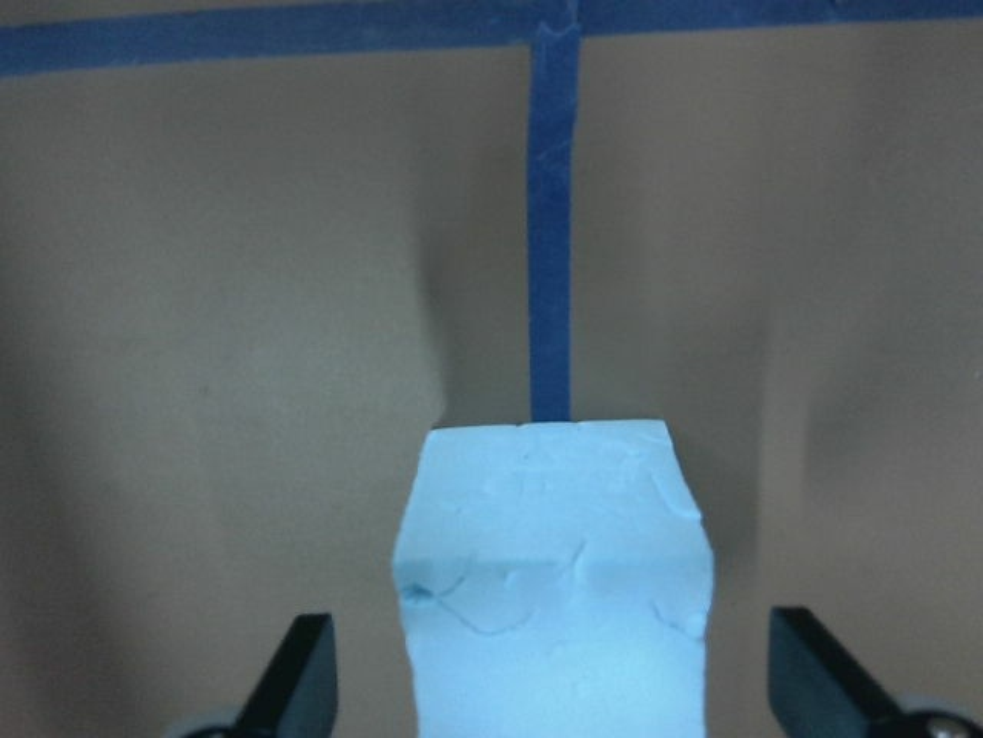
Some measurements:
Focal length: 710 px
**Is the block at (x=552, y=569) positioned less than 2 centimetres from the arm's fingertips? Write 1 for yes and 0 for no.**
0

